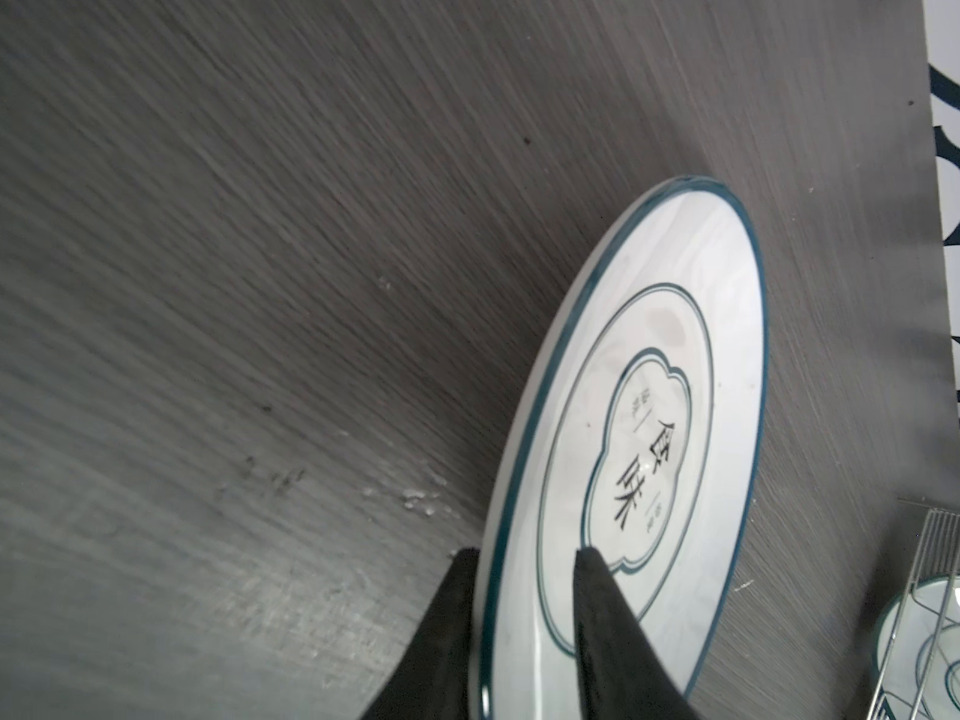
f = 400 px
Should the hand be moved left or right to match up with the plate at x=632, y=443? Right.
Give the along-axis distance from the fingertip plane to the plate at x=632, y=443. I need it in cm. The plate at x=632, y=443: 6.7 cm.
